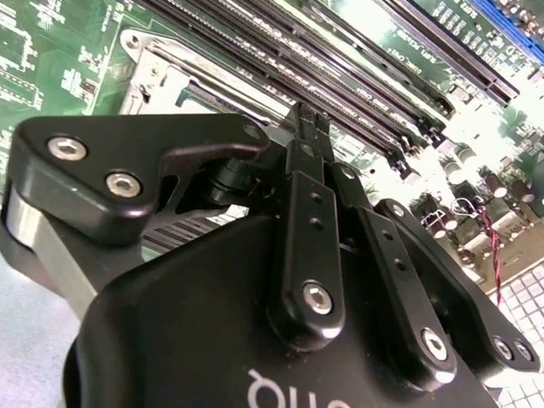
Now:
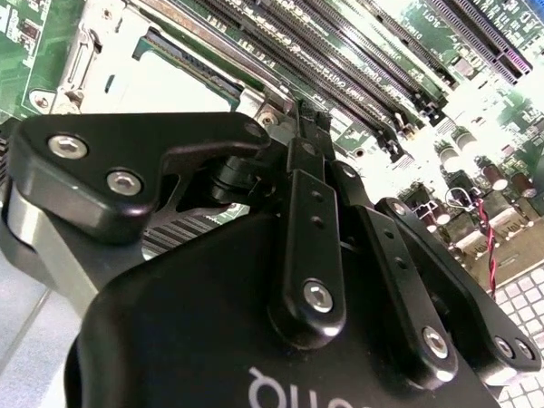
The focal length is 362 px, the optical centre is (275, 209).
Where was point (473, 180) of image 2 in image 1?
[476, 189]
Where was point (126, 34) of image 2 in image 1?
[170, 87]
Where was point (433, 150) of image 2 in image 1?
[438, 164]
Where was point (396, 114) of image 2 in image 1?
[403, 137]
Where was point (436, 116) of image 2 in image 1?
[438, 139]
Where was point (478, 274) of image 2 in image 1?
[486, 272]
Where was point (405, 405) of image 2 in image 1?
on the gripper
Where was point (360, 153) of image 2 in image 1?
[373, 171]
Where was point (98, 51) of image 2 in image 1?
[146, 101]
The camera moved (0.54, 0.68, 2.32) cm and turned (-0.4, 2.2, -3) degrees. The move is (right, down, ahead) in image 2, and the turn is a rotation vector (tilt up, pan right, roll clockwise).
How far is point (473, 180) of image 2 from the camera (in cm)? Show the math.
Same point in image 1: (476, 189)
Lens distortion: small
With the camera's turn undone = (476, 189) rotated by (0.4, -2.2, 3) degrees = (459, 197)
Shift in y = 197 - 180 = 17 px
Pixels from centre = 197 - 209 = -12 px
Depth = (focal length · move down - pixels from centre · move ahead) / shift = (362 · 0.68 - (-12) · 2.32) / 17 = (246.16 - (-27.84)) / 17 = 274 / 17 = 16.1 cm
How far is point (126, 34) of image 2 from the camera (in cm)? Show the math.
Same point in image 1: (170, 87)
Lens distortion: small
With the camera's turn undone = (170, 87) rotated by (0.4, -2.2, 3) degrees = (161, 77)
Shift in y = 77 - 34 = 43 px
Pixels from centre = 77 - 209 = -132 px
Depth = (focal length · move down - pixels from centre · move ahead) / shift = (362 · 0.68 - (-132) · 2.32) / 43 = (246.16 - (-306.24)) / 43 = 552.4 / 43 = 12.8 cm
